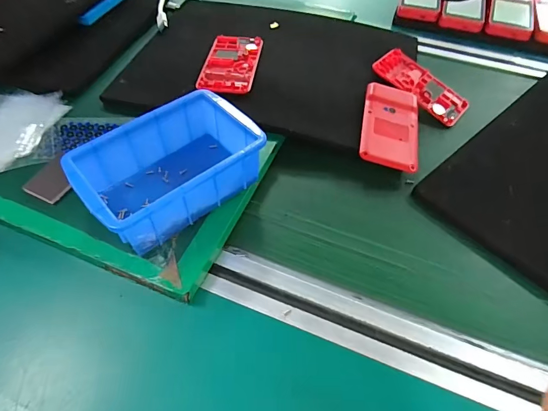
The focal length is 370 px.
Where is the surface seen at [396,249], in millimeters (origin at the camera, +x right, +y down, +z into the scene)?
(113, 40, 344)

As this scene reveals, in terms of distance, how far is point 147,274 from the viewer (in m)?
0.297

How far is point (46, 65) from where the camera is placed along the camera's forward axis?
0.463 m

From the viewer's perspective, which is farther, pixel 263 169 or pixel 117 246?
pixel 263 169

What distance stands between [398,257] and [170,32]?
0.422 meters

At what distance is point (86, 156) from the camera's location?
312 mm

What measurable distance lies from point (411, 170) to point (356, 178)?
56 mm

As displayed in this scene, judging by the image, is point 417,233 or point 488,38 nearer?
point 417,233

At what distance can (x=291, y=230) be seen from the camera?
0.362 m

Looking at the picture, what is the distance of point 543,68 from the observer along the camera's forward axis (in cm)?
52.0

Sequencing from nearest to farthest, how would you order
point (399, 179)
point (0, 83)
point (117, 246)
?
1. point (117, 246)
2. point (399, 179)
3. point (0, 83)

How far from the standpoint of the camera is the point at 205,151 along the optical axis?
0.374 m

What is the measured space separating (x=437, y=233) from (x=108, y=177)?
0.308m

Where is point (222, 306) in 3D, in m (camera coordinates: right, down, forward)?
(-0.042, 0.084, 0.308)

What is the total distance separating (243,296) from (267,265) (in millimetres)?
37

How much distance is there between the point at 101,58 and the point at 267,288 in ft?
1.313

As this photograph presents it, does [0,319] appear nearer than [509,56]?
Yes

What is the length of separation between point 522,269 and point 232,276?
0.804 ft

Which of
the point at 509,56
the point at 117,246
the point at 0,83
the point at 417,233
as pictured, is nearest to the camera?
the point at 117,246

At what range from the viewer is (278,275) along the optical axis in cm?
32.1

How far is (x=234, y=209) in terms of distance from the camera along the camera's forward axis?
342mm

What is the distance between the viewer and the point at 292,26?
52.2cm

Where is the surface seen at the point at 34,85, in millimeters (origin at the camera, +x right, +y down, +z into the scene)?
(-288, -145, 447)
